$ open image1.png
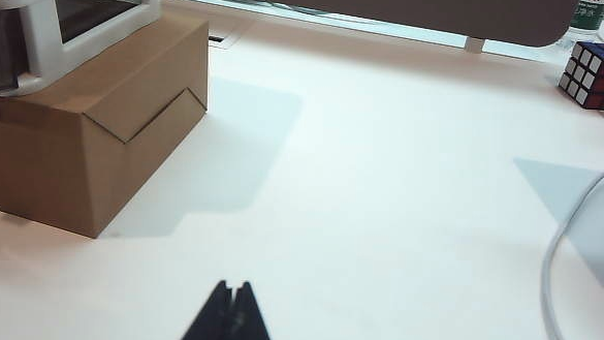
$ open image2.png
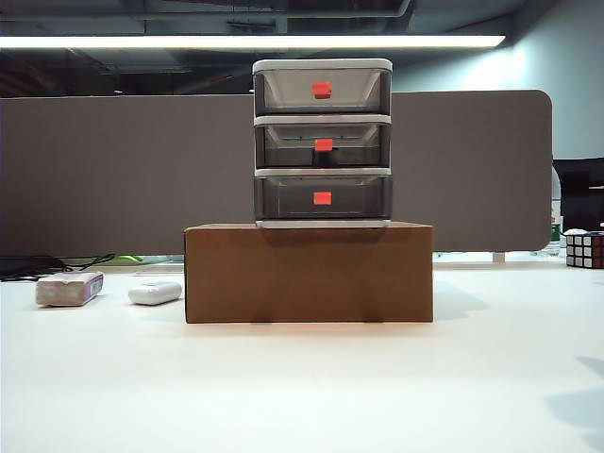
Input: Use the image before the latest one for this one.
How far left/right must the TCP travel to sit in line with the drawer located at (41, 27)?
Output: 4.8 inches to the left
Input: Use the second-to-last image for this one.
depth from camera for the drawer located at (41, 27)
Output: 10.0 inches
